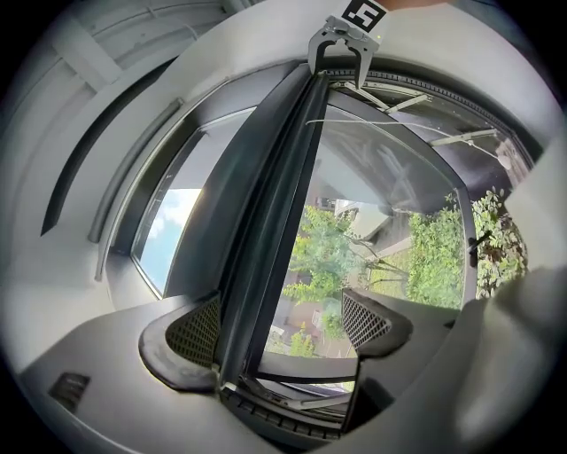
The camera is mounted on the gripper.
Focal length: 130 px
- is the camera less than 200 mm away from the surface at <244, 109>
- no
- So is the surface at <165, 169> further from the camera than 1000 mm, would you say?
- no
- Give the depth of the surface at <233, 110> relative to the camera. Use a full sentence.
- The z-distance from the camera to the surface at <233, 110> is 456 mm.
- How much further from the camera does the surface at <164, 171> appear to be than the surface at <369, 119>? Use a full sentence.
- Subtracting the depth of the surface at <369, 119> from that of the surface at <164, 171> gives 180 mm.
